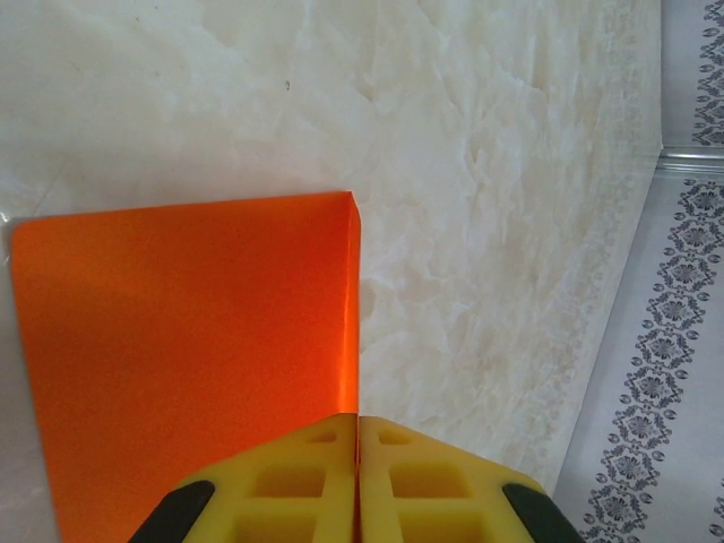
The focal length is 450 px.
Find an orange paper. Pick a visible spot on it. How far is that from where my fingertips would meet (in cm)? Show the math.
Where the fingertips would meet: pixel (358, 437), depth: about 9.4 cm
Orange paper: pixel (189, 330), depth: about 9.6 cm
Forward = object depth - fingertip depth = 9.6 - 9.4 = 0.2 cm
Right of the fingertips: about -3.6 cm
Down from the fingertips: about -2.2 cm
Total distance = sqrt(forward^2 + right^2 + down^2) = sqrt(0.2^2 + (-3.6)^2 + (-2.2)^2) = 4.2 cm
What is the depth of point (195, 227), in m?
0.09
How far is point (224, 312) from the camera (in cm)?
9.6
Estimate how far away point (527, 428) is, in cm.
41.6
